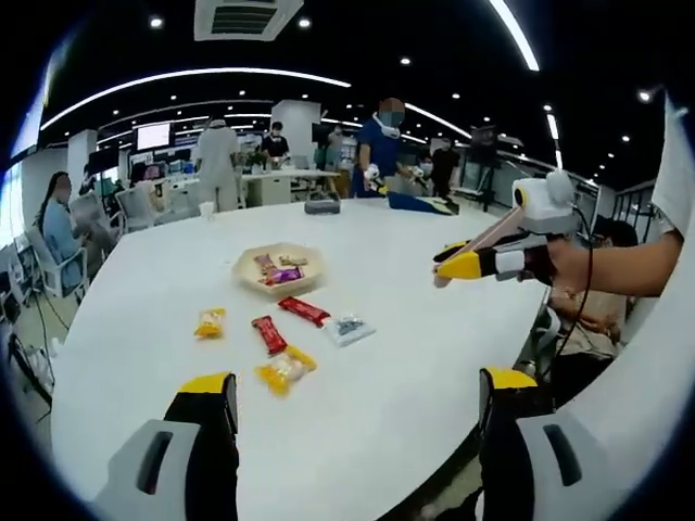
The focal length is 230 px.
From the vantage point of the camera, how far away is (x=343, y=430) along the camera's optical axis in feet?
0.701

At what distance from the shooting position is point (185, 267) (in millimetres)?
488

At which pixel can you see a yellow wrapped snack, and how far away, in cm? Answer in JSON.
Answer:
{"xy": [283, 368], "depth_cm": 26.7}

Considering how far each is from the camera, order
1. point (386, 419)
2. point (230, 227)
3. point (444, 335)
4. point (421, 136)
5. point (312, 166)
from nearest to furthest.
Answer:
point (386, 419) < point (444, 335) < point (230, 227) < point (312, 166) < point (421, 136)

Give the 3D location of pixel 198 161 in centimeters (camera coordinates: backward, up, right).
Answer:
(-176.5, 107.1, -158.2)

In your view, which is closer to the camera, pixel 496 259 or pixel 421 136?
pixel 496 259

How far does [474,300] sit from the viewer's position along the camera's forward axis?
481 mm

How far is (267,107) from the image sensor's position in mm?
4823

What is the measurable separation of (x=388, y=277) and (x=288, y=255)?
26.0 cm

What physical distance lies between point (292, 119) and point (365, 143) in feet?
15.210

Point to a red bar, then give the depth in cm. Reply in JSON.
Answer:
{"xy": [268, 335], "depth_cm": 32.1}

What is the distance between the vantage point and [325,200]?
1.026m

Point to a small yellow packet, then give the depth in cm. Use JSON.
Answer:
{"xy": [211, 321], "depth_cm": 31.7}

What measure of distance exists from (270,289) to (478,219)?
1.401 meters

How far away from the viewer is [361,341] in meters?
0.351

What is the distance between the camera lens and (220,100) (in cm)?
375.1

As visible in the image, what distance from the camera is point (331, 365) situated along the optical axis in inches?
11.93

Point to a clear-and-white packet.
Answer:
(350, 328)

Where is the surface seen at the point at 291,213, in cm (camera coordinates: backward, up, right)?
(-99.3, 24.0, -28.0)

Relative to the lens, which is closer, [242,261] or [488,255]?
[488,255]

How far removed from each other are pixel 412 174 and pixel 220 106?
19.409ft
